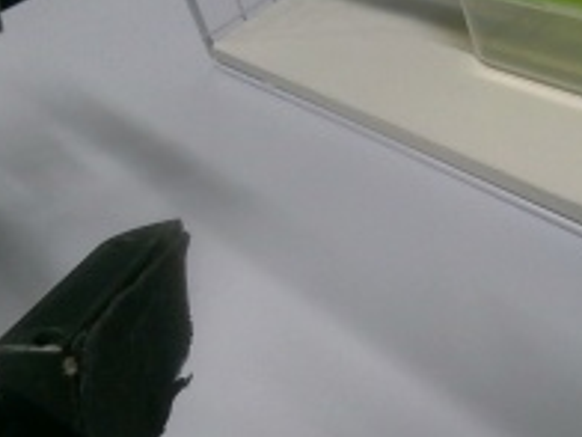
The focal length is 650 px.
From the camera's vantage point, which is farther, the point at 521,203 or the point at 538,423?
the point at 521,203

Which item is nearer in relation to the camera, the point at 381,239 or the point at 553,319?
the point at 553,319

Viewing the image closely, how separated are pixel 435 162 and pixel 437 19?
0.102 m

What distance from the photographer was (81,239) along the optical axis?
0.309 metres

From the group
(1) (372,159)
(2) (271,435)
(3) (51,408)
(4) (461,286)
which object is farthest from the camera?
(1) (372,159)

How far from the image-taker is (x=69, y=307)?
0.073 meters

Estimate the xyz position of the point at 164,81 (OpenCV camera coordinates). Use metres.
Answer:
(-0.073, -0.081, 0.392)

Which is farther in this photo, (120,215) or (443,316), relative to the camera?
(120,215)

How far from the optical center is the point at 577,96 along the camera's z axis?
0.269 metres

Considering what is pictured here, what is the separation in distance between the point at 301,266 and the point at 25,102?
0.803 feet

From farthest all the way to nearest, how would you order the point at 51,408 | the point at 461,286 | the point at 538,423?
1. the point at 461,286
2. the point at 538,423
3. the point at 51,408

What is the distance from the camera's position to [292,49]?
1.160 feet

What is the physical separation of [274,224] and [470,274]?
0.089 m

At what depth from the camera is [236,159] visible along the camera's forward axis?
0.323m

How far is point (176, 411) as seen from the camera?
22.9 centimetres

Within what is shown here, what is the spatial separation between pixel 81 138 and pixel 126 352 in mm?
316

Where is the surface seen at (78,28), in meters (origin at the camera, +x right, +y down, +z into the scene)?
(-0.148, -0.134, 0.474)

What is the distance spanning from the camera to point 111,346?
0.239 feet

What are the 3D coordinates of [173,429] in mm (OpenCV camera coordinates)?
(-40, 72, 224)

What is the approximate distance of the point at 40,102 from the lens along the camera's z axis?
41.2 cm

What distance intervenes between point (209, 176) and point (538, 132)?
0.154 metres

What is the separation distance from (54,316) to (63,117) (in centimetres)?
34.4

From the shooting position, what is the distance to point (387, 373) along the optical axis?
21.7 cm
